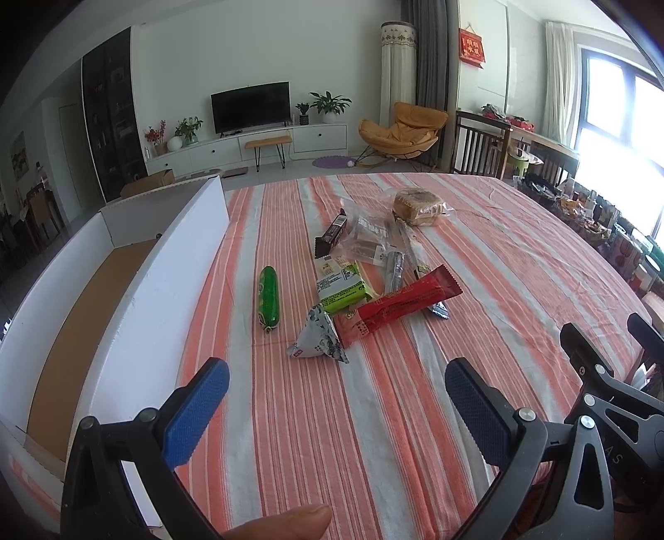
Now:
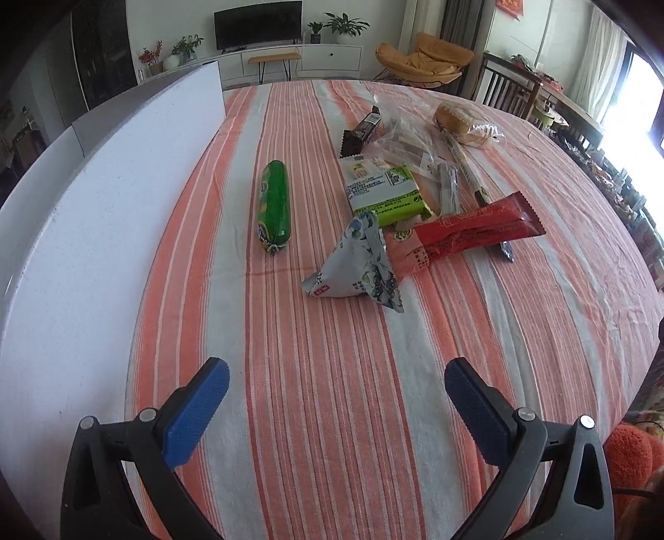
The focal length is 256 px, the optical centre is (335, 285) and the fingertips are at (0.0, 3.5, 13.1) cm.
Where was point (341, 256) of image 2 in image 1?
[306, 331]
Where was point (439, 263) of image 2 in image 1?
[381, 329]
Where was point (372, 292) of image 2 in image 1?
[327, 352]
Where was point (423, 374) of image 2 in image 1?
[366, 402]
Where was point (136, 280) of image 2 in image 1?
[178, 349]
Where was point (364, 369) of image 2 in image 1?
[326, 400]
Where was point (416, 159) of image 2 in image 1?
[370, 252]
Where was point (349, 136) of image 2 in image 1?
[320, 242]
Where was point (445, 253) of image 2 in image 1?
[381, 322]
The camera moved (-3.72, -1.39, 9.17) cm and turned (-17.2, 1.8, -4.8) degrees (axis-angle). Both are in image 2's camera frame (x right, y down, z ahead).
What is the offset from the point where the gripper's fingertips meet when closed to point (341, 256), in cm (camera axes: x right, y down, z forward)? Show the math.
Same point in image 1: (306, 331)
Lens distortion: small
Without the rotation = (306, 331) rotated by (17.2, -1.8, 4.8) degrees = (297, 251)
Disparity in x = 297 - 341 = -44 px
Pixels from centre = 297 - 335 = -38 px
Depth = (focal length * move right - pixels from centre * move ahead) / disparity = (256 * (-3.72) - (-38) * 9.17) / (-44) = (-952.32 - (-348.46)) / (-44) = -603.86 / (-44) = 13.7 cm
Right of the camera = (x - centre x) * depth / focal length = (341 - 335) * 13.7 / 256 = 0.3 cm
Down from the camera = (y - centre y) * depth / focal length = (256 - 285) * 13.7 / 256 = -1.6 cm
Offset = (right, down, depth) - fingertips = (0.3, -1.6, 13.7) - (0.0, 3.5, 13.1) = (0.3, -5.1, 0.6) cm
If I closed now, would that point be between the fingertips? no
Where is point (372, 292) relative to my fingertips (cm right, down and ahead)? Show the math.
Same point in image 1: (327, 352)
Lens distortion: small
Without the rotation = (327, 352) rotated by (17.2, -1.8, 4.8) degrees = (317, 273)
Disparity in x = 317 - 372 = -55 px
Pixels from centre = 317 - 335 = -18 px
Depth = (focal length * move right - pixels from centre * move ahead) / disparity = (256 * (-3.72) - (-18) * 9.17) / (-55) = (-952.32 - (-165.06)) / (-55) = -787.26 / (-55) = 14.3 cm
Right of the camera = (x - centre x) * depth / focal length = (372 - 335) * 14.3 / 256 = 2.1 cm
Down from the camera = (y - centre y) * depth / focal length = (292 - 285) * 14.3 / 256 = 0.4 cm
Offset = (right, down, depth) - fingertips = (2.1, 0.4, 14.3) - (0.0, 3.5, 13.1) = (2.1, -3.1, 1.2) cm
If I closed now, would that point be between the fingertips? no
